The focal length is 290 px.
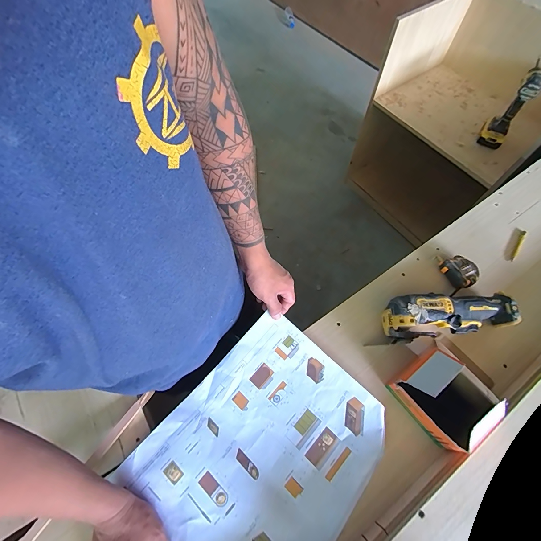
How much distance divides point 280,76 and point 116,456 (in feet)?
7.32

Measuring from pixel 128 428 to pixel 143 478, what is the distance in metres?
0.08

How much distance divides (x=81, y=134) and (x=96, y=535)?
0.54 meters

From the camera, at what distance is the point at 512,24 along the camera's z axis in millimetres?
1131

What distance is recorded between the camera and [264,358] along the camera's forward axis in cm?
53.7

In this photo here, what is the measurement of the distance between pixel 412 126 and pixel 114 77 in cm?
131.3

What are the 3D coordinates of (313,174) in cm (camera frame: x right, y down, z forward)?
(25.8, -58.0, 174.5)

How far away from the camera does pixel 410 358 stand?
0.55 metres

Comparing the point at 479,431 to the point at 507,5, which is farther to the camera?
the point at 507,5

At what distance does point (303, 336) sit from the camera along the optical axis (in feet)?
1.78

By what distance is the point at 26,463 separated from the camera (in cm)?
32.8

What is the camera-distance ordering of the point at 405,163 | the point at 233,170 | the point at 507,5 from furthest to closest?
the point at 405,163 > the point at 507,5 > the point at 233,170

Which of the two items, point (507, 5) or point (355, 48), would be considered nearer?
point (507, 5)

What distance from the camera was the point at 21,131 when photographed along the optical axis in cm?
13.9

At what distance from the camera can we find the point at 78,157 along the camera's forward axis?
0.17 meters

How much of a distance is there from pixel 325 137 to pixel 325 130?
0.06 metres

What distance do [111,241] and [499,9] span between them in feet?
5.60

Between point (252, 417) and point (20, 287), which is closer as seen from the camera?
point (20, 287)

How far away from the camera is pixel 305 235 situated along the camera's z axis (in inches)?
61.86

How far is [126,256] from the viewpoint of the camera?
0.760 ft

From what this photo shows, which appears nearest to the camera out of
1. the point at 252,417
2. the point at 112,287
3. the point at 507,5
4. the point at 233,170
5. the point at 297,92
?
the point at 112,287

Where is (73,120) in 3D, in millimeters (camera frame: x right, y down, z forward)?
(-109, -83, 159)

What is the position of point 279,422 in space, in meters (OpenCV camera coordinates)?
(0.016, 0.264, 0.499)
